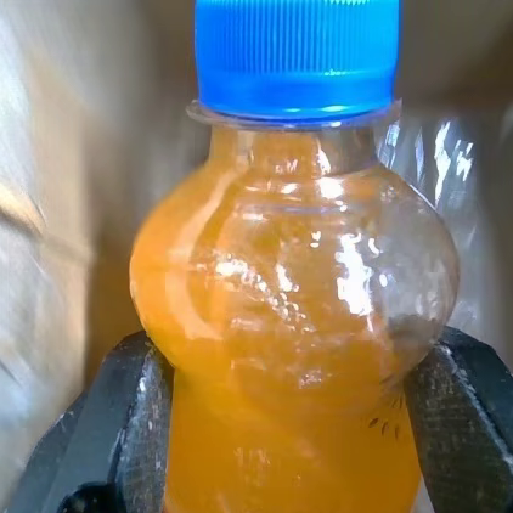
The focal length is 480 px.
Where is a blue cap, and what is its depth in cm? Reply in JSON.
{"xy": [276, 60], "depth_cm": 6.3}
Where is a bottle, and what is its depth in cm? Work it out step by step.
Position in the image: (296, 272)
Edge pixels: (131, 291), (455, 291)
Size in pixels = 455 - 131 = 324 px
True size ≈ 5.4 cm
Distance from the camera = focal length · true size / size in pixels = 480 · 5.4 / 324 = 8.0 cm
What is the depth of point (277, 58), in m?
0.06
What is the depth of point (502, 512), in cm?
6.3
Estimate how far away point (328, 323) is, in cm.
7.3
